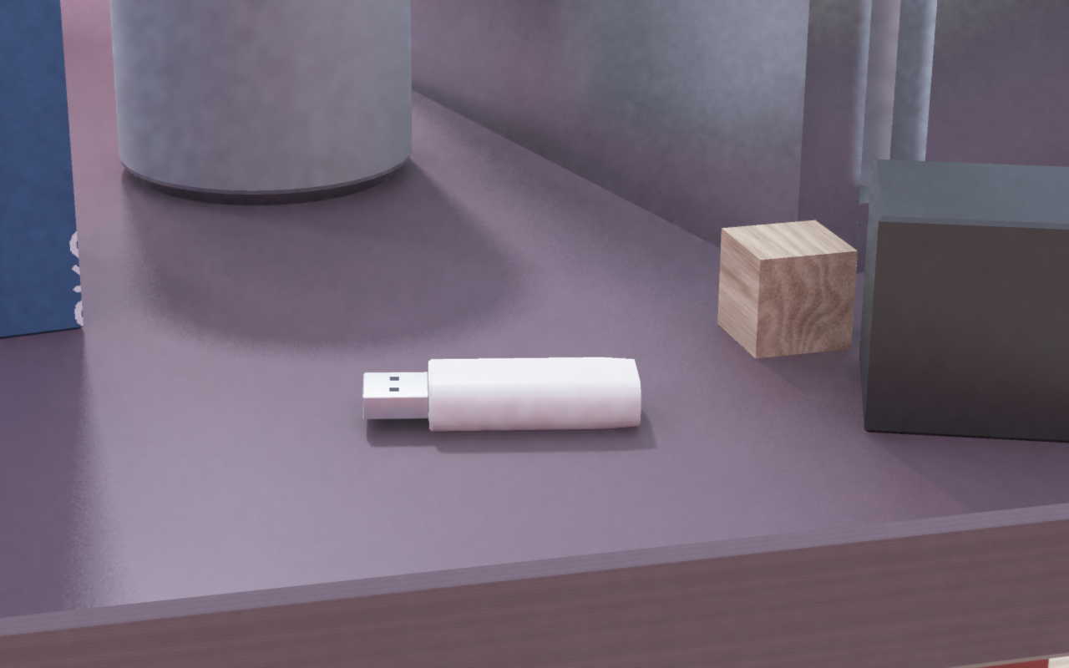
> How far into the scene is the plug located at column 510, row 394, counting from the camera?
Around 38.4cm.
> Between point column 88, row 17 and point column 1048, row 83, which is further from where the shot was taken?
Point column 88, row 17.
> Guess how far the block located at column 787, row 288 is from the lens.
Around 42.1cm.
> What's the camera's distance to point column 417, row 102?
Around 61.0cm.
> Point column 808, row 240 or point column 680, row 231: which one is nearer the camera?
Point column 808, row 240.
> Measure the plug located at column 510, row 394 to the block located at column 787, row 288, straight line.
Around 6.8cm.
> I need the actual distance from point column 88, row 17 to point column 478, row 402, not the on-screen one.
Around 37.3cm.
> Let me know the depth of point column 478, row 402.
Around 38.4cm.
